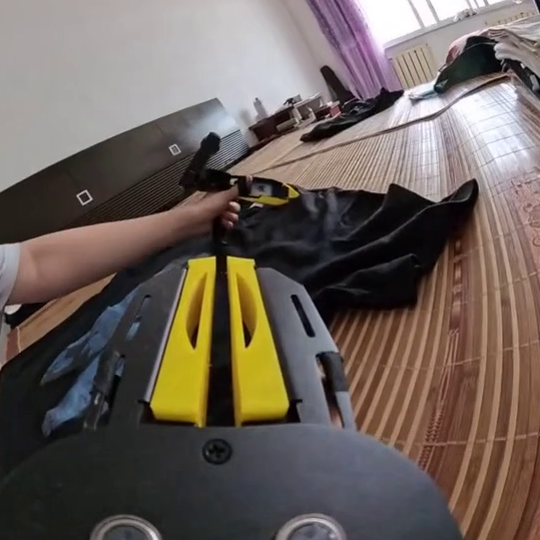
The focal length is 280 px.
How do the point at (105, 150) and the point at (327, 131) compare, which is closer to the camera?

The point at (327, 131).

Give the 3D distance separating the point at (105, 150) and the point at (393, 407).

68.8 inches.

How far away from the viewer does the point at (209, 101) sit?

76.5 inches.

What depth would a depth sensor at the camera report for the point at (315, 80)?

125.4 inches.

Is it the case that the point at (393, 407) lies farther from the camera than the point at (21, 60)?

Nope.

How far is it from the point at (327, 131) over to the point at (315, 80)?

115.3 inches.

